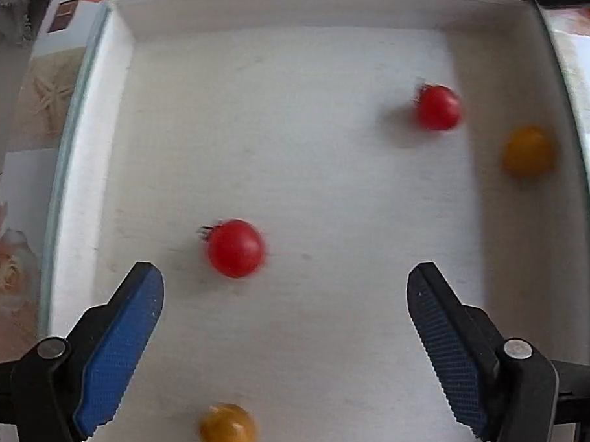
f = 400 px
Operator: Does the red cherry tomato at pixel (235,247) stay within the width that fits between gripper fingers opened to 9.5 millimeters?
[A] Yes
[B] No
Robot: B
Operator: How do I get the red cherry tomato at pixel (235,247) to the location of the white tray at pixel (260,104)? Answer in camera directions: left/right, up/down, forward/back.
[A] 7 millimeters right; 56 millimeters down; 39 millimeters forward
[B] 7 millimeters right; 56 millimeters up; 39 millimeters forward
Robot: B
